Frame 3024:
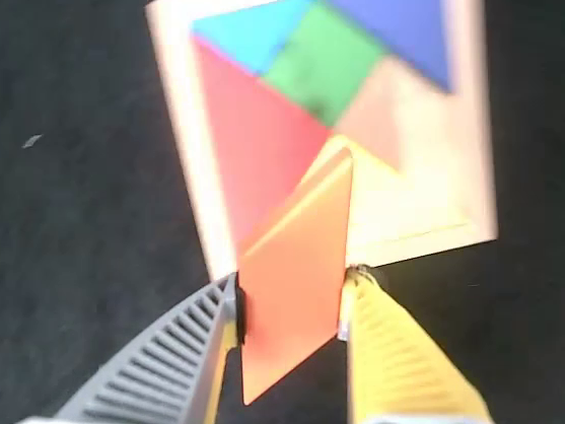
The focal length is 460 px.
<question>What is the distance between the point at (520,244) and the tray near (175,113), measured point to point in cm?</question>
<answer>approximately 15.6 centimeters</answer>
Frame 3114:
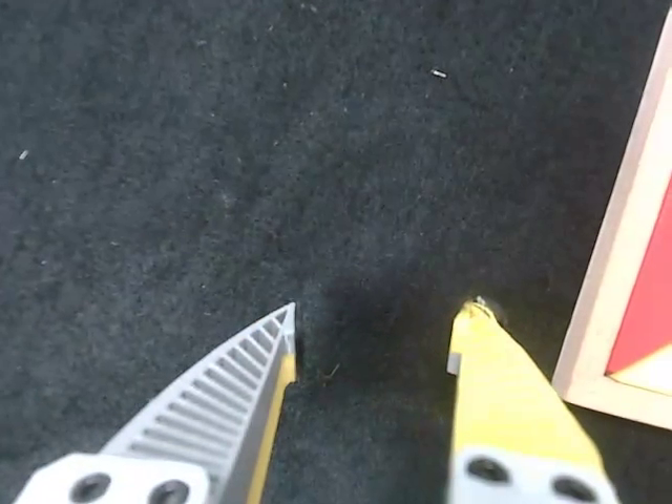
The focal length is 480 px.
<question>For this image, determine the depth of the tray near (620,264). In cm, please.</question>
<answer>approximately 13.8 centimeters</answer>
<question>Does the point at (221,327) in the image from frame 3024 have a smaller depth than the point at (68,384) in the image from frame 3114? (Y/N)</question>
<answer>Y</answer>
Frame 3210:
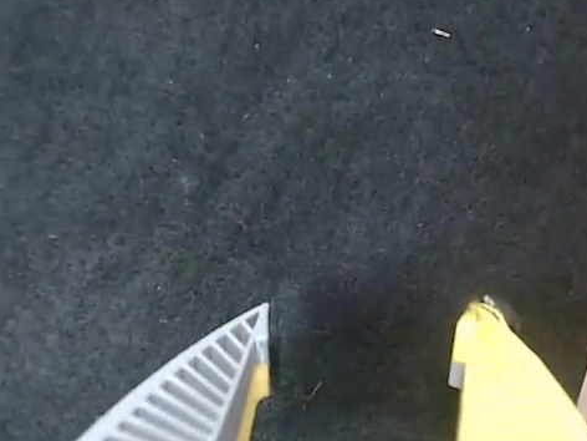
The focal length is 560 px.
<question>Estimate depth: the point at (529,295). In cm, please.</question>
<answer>approximately 13.7 centimeters</answer>
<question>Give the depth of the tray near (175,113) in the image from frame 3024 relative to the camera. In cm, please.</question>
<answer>approximately 18.3 centimeters</answer>
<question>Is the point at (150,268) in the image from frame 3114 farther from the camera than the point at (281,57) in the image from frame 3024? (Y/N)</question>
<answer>N</answer>
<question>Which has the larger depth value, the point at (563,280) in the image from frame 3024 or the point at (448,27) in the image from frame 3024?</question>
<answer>the point at (563,280) in the image from frame 3024</answer>
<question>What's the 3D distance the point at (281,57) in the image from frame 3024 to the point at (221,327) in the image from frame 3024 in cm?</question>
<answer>approximately 11.2 centimeters</answer>
